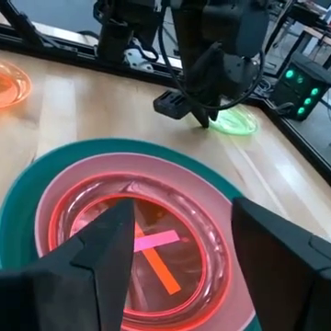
the pink plate near x=70, y=198 left/right of gripper	Left
the pink plate near x=70, y=198 approach-axis distance ahead of gripper	13 cm
